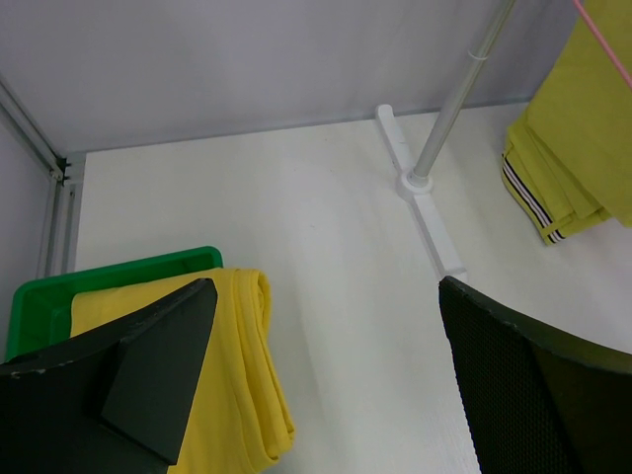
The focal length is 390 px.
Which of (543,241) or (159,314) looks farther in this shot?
(543,241)

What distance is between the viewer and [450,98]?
1.605 ft

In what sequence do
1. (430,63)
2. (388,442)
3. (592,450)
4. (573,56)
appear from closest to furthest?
1. (592,450)
2. (388,442)
3. (573,56)
4. (430,63)

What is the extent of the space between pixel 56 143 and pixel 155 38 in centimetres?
26.8

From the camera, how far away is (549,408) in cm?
7.4

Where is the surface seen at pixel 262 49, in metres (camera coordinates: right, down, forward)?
(-0.091, -0.291, 0.594)

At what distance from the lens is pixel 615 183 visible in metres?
0.474

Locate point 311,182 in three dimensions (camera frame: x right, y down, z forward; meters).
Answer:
(-0.016, -0.093, 0.650)

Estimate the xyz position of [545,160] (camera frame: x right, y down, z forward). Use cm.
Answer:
(34.7, -11.9, 59.1)

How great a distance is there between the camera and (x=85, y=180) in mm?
626

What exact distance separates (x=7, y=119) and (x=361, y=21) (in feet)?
1.807

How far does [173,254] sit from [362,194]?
31.3 cm

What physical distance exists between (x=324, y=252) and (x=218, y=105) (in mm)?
318

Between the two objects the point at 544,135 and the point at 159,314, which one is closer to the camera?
the point at 159,314

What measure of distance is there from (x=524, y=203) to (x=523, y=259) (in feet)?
0.336

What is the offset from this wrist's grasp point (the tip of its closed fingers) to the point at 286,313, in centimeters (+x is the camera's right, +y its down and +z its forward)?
(-4.8, 8.5, 37.9)

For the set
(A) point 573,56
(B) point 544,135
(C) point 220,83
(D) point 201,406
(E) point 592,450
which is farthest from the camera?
(C) point 220,83

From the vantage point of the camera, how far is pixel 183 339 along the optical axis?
0.118 m

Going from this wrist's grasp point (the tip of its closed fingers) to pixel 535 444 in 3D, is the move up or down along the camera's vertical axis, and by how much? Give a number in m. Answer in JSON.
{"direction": "down", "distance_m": 0.024}

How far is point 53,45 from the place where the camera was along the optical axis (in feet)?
1.697

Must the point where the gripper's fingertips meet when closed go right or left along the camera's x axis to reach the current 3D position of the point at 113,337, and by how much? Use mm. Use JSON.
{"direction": "left", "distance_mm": 49}

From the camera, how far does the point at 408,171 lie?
64.1 cm

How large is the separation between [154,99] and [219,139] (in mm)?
122

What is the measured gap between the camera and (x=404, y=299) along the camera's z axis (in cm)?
54.9

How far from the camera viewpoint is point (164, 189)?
0.626 meters

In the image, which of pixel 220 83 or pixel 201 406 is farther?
pixel 220 83

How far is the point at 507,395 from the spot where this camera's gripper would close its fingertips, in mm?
75
